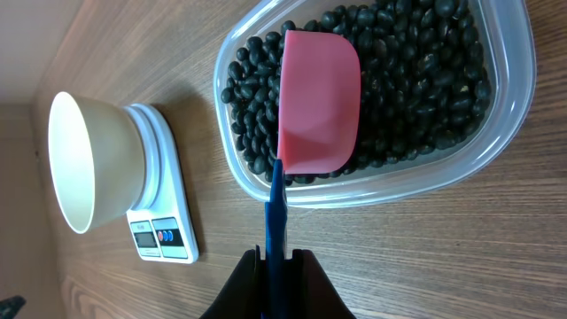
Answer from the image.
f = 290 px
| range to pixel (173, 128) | 37.2 cm. |
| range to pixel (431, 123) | 14.9 cm. |
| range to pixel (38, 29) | 58.3 cm. |
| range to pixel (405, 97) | 15.6 cm. |
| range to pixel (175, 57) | 35.2 cm. |
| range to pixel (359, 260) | 22.2 cm. |
